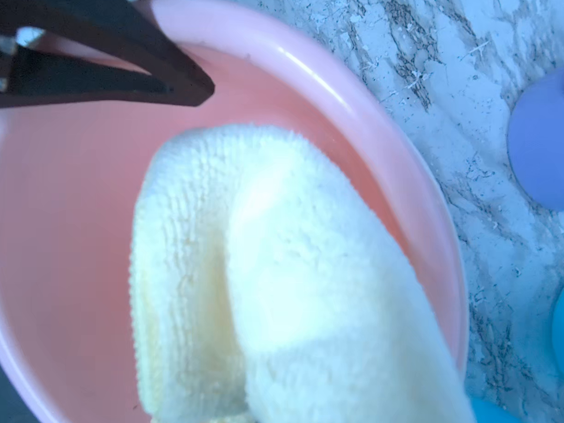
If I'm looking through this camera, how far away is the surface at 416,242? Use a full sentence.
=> Relative to the camera, the surface at 416,242 sits at a depth of 10.3 cm.
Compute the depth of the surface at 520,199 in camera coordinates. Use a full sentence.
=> In camera coordinates, the surface at 520,199 has a depth of 29.6 cm.
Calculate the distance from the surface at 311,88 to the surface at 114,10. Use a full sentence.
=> Measured in 3D, the distance from the surface at 311,88 to the surface at 114,10 is 5.9 cm.
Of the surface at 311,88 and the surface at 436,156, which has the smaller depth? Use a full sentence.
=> Between the surface at 311,88 and the surface at 436,156, the one more in the foreground is the surface at 311,88.
